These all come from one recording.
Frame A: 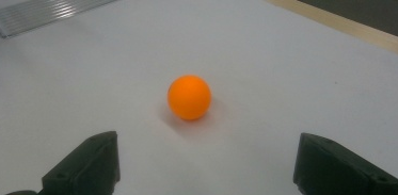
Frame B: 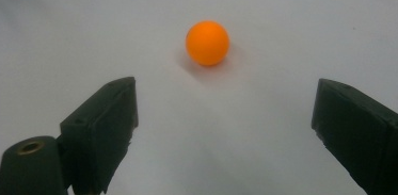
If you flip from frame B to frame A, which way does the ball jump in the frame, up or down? Down
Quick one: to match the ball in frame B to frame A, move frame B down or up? Down
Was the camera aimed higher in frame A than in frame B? Yes
